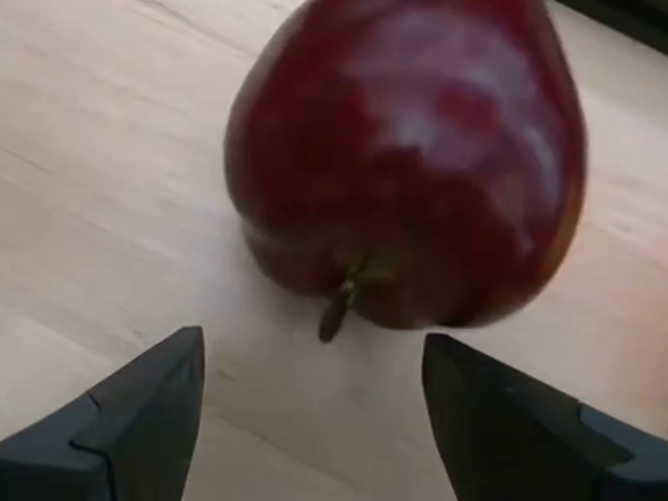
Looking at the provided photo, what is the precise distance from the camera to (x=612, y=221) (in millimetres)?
158

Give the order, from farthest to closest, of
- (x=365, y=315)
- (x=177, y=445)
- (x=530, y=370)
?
(x=530, y=370)
(x=365, y=315)
(x=177, y=445)

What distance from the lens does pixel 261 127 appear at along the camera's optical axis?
9.2cm

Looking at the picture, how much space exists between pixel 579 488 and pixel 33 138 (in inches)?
5.79

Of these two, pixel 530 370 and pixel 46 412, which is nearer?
pixel 46 412

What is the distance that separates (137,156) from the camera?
14.2 centimetres

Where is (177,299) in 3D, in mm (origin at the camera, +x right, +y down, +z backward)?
(-42, 13, -136)

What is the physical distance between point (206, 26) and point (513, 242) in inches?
4.44

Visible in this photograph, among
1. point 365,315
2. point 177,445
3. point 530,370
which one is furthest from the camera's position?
point 530,370

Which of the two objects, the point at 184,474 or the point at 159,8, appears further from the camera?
the point at 159,8

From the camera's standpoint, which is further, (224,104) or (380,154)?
(224,104)

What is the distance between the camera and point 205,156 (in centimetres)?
14.5

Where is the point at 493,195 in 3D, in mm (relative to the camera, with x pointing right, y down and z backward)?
(25, -9, -86)

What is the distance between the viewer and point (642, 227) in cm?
15.9

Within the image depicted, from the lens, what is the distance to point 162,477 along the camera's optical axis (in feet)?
0.246

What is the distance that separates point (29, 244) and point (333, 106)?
3.78 inches

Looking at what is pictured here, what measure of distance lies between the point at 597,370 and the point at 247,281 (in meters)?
0.097

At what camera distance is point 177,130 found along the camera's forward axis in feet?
0.477

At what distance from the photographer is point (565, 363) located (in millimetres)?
148

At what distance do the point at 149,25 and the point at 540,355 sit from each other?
0.144m

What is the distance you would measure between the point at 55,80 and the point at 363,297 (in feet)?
0.357

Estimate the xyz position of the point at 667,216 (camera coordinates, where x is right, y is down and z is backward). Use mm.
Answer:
(94, -10, -161)

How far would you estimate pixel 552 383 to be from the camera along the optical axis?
0.479ft
